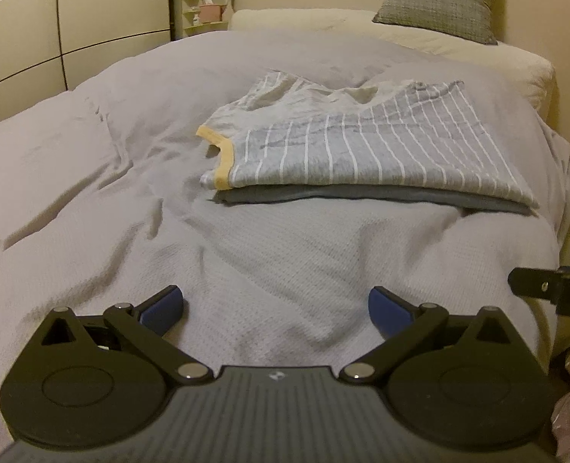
**Question:** How far does the camera sit from point <337, 299>, in centimeters?
**Answer:** I'd say 15.6 cm.

**Question:** How far do you reckon point <212, 298> is from point <454, 293>, in centimeters?
**Answer:** They're about 14.7 cm apart.

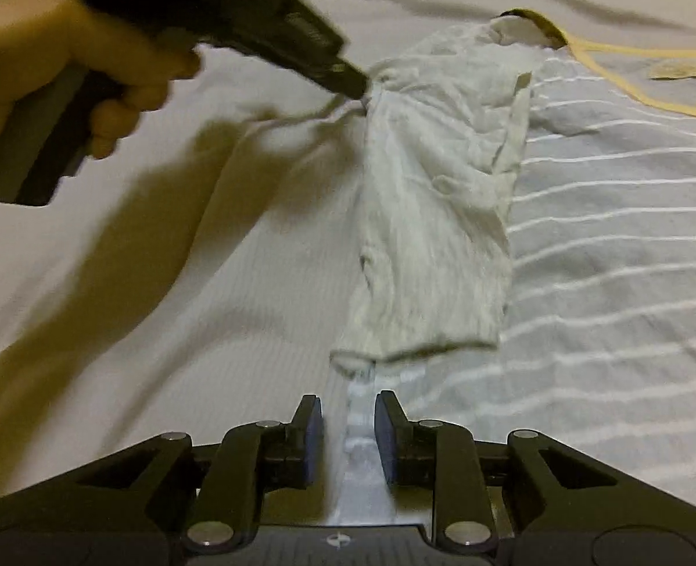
**Question:** How far does the camera sit from point <51, 64>, in centimeters?
**Answer:** I'd say 14.2 cm.

**Question:** How far do you reckon point <269, 25> is from point <331, 351>, in centimeters?
**Answer:** They're about 16.2 cm apart.

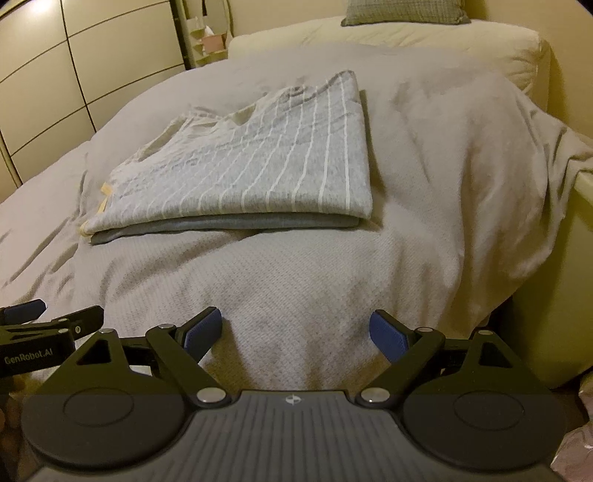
**Question:** How far does the camera sit from point <159, 75>, in centimeters?
**Answer:** I'd say 157.7 cm.

**Question:** How far do you reckon point <433, 171> is from point <159, 75>, in centimeters?
**Answer:** They're about 215.1 cm apart.

